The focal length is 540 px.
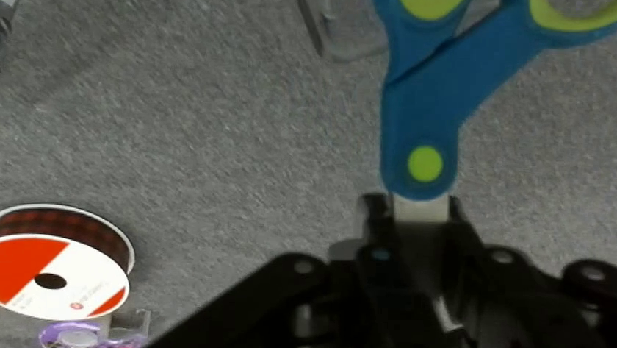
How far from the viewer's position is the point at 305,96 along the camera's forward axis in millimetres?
291

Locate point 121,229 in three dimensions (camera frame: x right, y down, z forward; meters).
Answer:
(-0.125, 0.038, 0.364)

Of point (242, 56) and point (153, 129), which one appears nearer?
point (242, 56)

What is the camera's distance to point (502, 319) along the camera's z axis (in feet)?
0.35

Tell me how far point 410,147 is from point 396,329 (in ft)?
0.18

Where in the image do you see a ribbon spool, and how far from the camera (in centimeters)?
(50, 276), 35.6 centimeters

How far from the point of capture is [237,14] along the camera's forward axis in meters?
0.25

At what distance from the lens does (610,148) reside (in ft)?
1.09

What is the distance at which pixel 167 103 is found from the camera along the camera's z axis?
290mm

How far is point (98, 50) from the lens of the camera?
0.867 feet

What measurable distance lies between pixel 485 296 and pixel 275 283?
4.6cm

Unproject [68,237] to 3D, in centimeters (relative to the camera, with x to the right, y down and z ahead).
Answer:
(-14.7, 3.9, 33.3)

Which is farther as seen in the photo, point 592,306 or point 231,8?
point 231,8

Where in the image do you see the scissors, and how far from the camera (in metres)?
[435, 91], 0.131 metres

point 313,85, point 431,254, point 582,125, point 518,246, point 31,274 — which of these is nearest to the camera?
point 431,254

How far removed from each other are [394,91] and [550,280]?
0.06m

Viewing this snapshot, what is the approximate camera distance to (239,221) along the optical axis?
0.36 m

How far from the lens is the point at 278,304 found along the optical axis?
0.11 meters

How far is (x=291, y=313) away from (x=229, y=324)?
0.045 ft
